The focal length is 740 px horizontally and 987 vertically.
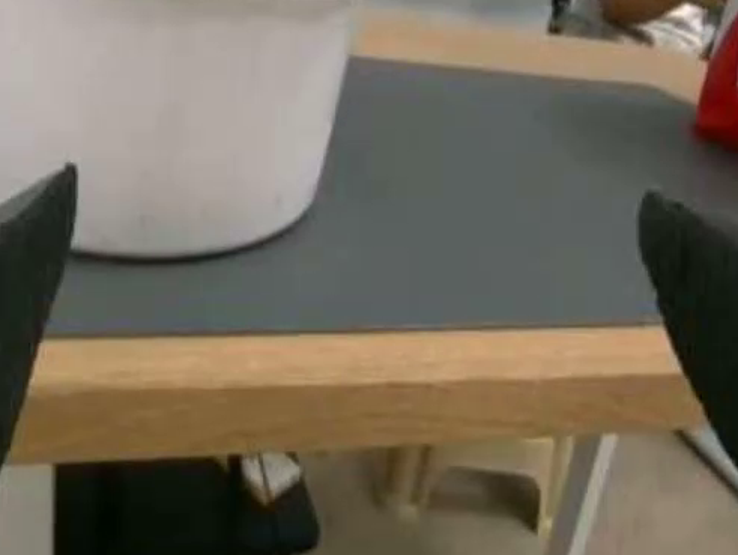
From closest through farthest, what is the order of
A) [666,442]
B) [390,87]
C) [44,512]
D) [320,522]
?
1. [390,87]
2. [44,512]
3. [320,522]
4. [666,442]

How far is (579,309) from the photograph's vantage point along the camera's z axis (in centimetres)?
35.3

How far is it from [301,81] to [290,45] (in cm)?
1.7

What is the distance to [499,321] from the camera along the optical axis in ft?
1.09

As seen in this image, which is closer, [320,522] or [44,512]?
[44,512]

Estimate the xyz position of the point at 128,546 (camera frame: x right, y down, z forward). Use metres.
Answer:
(-0.389, 0.326, 1.168)

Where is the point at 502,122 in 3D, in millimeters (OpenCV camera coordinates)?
(104, -92, 580)

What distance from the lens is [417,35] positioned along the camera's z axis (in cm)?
81.6

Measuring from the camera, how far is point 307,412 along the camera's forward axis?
28.1 cm

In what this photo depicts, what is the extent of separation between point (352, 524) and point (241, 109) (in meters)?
1.18

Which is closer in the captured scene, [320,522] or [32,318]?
[32,318]

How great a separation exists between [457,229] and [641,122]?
336mm

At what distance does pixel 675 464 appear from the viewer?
178.3 centimetres

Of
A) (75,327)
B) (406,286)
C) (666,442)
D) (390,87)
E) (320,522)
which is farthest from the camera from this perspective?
(666,442)

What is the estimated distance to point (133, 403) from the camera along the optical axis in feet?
0.85

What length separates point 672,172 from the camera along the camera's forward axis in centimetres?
55.4

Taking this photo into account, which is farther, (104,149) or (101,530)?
(101,530)

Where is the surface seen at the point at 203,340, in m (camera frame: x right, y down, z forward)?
(-0.064, 0.018, 0.279)

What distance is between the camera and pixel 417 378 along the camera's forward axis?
29.3cm

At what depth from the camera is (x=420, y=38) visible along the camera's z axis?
80.1 cm

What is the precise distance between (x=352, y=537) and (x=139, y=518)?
394mm

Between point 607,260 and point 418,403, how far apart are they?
15.7 cm

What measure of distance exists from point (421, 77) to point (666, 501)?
127.3 centimetres
